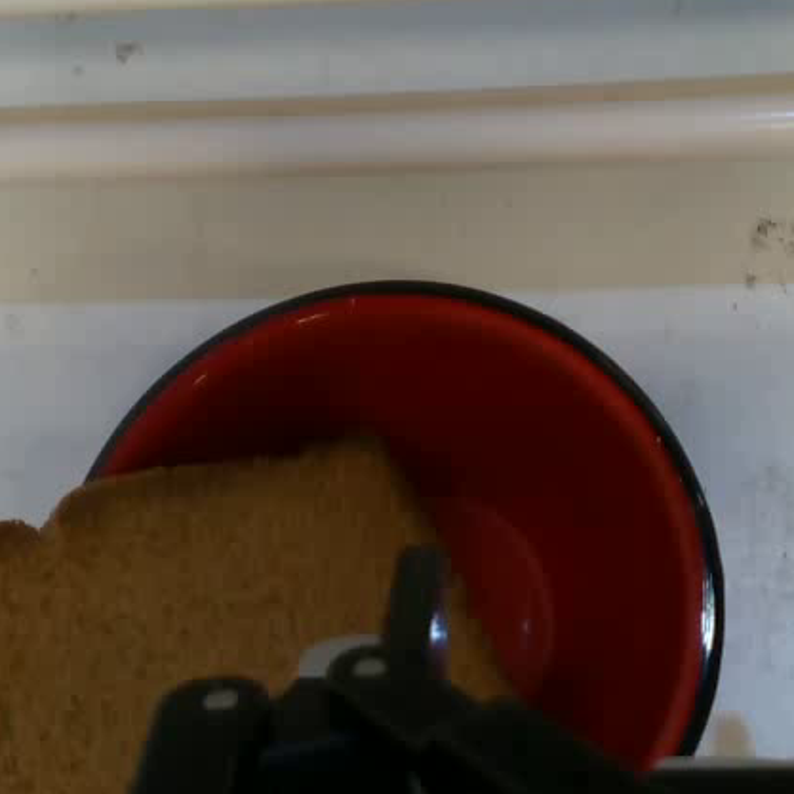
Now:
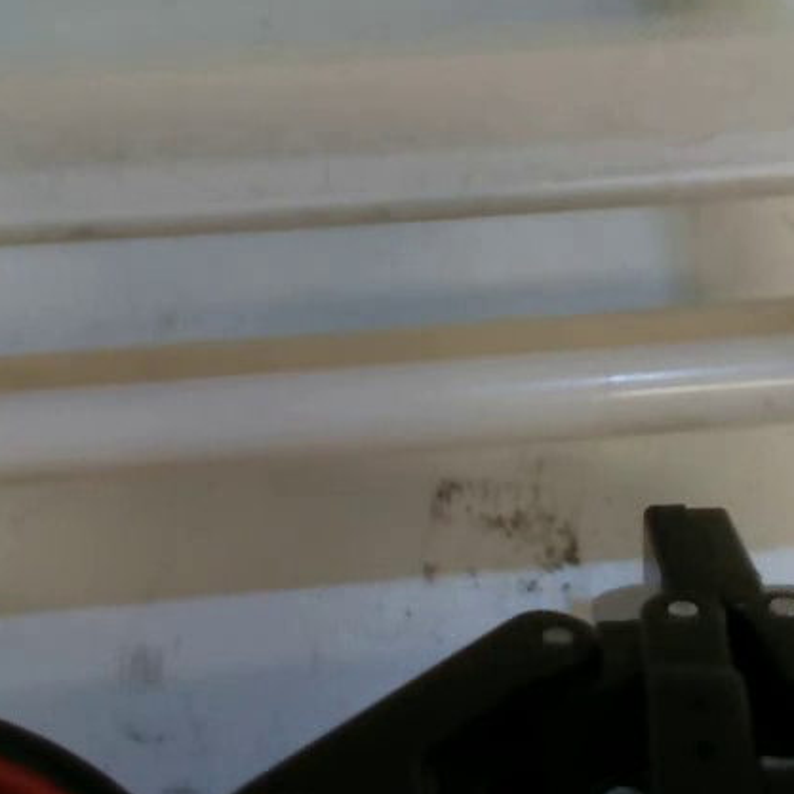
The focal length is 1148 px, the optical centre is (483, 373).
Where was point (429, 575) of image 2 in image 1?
[750, 284]
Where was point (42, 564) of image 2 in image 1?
[480, 262]
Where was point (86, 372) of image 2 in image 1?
[569, 95]
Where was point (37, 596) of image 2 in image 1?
[478, 282]
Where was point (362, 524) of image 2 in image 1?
[702, 246]
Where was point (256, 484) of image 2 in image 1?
[625, 216]
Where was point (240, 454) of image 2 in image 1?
[664, 153]
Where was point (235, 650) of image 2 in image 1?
[613, 323]
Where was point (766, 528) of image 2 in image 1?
out of view
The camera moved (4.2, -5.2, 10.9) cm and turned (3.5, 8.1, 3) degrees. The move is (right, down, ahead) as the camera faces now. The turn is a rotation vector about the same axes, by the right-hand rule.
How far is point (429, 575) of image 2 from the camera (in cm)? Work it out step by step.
Match in image 1: (750, 284)
Lens distortion: small
With the camera's turn undone = (750, 284) rotated by (-3.5, -8.1, -3) degrees = (580, 346)
Shift in y = 346 − 575 = -229 px
Pixels from centre = 346 − 373 = -27 px
Depth = (focal length × move down − pixels from centre × move ahead) ÷ shift = (1148 × (-5.2) − (-27) × 10.9) ÷ (-229) = (-5969.6 − (-294.3)) ÷ (-229) = -5675.3 ÷ (-229) = 24.8 cm
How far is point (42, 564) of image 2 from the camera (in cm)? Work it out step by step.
Match in image 1: (480, 262)
Lens distortion: small
With the camera's turn undone = (480, 262) rotated by (-3.5, -8.1, -3) degrees = (313, 336)
Shift in x = 313 − 42 = 271 px
Pixels from centre = 313 − 483 = -170 px
Depth = (focal length × move right − pixels from centre × move ahead) ÷ shift = (1148 × 4.2 − (-170) × 10.9) ÷ 271 = (4821.6 − (-1853)) ÷ 271 = 6674.6 ÷ 271 = 24.6 cm
